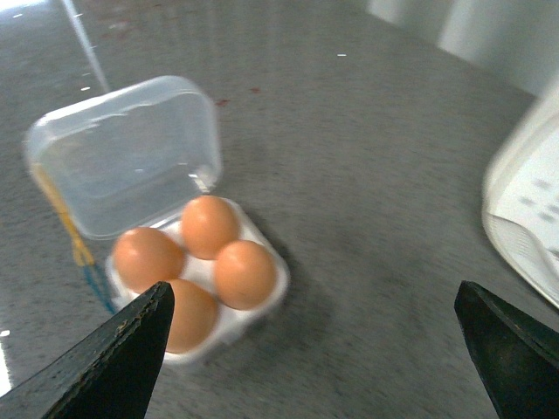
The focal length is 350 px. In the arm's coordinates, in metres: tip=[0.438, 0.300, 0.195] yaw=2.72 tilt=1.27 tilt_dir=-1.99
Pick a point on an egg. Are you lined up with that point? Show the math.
Egg: at (243, 266)
Going straight down, the gripper lands at: (291, 416)
Gap right in the picture ≈ -0.031 m
Gap up in the picture ≈ 0.066 m
Picture right, in the arm's axes = (cos(yaw), sin(yaw)) = (cos(2.72), sin(2.72)) = (-0.912, 0.409)
Picture up, in the arm's axes = (-sin(yaw), cos(yaw)) = (-0.409, -0.912)
Move = gap right × picture right + gap up × picture up = -0.031 × (-0.912, 0.409) + 0.066 × (-0.409, -0.912) = (0.001, -0.073) m
Target = tip + move = (0.438, 0.300) + (0.001, -0.073) = (0.439, 0.227) m
Length of the move = √(0.001² + (-0.073)²) = 0.073 m
Lined up (within 0.02 m)? 0.073 ≥ 0.02, so no
